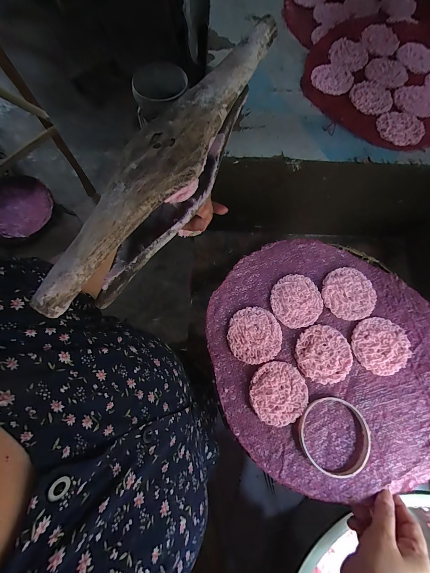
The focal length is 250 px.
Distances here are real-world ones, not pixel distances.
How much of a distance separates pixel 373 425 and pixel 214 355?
0.230 m

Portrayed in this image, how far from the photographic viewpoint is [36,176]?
5.156ft

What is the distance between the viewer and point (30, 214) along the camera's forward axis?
1424 millimetres

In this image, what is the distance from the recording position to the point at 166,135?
20.0 centimetres

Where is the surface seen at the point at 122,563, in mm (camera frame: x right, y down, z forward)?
(-68, 202, 184)

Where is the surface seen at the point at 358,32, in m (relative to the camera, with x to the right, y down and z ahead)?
(0.300, -0.528, 0.523)

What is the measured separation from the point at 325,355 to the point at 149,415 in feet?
0.814

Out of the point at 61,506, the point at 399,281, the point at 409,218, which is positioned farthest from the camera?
the point at 409,218

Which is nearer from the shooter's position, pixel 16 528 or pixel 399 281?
pixel 16 528

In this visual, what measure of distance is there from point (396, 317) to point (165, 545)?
0.397 metres

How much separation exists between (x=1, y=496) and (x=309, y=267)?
1.338 feet

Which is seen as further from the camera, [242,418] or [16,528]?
[242,418]

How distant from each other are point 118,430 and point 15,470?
0.080 meters

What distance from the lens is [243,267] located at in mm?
388

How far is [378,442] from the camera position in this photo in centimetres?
32.7

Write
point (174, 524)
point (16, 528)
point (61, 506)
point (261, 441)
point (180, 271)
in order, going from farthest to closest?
point (180, 271) > point (261, 441) > point (174, 524) > point (61, 506) > point (16, 528)

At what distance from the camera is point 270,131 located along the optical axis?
0.457 meters

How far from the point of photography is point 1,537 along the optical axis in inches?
5.56

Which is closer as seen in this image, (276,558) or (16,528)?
(16,528)

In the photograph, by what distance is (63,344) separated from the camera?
21.6 centimetres

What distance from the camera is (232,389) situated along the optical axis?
0.345 meters

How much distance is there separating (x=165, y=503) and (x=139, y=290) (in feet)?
4.134

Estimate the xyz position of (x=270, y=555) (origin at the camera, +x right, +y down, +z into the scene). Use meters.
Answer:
(0.099, 0.476, 0.445)
